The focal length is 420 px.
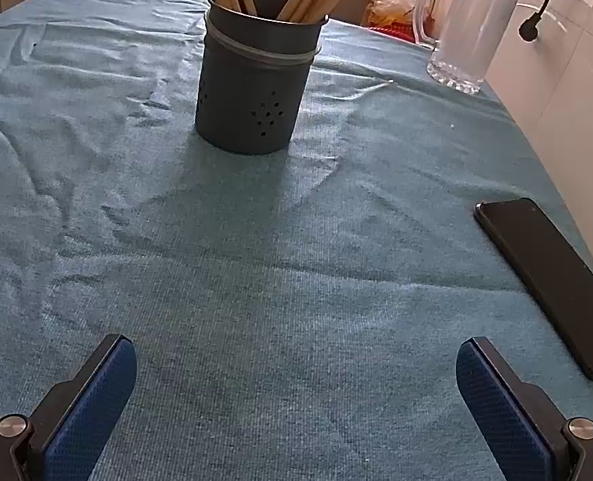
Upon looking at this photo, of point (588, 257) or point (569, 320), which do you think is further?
point (588, 257)

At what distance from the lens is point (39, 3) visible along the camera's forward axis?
17.31 inches

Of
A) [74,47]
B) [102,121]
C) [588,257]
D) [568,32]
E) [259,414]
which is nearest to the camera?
[259,414]

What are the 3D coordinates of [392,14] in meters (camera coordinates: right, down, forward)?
(0.296, -0.687, 1.117)

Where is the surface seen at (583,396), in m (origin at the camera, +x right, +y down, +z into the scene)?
(0.179, 0.100, 0.203)

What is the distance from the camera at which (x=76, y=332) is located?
0.169m

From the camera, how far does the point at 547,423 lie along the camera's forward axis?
7.0cm

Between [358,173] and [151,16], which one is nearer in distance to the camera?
[358,173]

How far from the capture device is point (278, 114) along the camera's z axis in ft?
0.901

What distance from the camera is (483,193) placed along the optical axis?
1.084 ft

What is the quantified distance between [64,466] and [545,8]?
82.6 centimetres

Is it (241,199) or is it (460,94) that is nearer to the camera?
(241,199)

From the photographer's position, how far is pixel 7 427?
0.211ft

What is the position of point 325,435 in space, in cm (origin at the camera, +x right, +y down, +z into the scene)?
(1.2, 8.4, 16.6)

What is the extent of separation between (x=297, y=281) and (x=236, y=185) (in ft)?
0.265

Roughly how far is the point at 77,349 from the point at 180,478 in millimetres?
73

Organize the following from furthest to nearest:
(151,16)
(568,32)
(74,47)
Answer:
(568,32) > (151,16) > (74,47)

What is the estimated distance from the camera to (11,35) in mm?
355

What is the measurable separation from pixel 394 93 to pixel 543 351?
31.0cm

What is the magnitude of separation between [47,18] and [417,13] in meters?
0.485

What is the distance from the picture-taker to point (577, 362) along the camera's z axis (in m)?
0.221

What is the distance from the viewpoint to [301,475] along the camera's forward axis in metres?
0.151

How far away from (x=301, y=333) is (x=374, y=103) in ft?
0.916
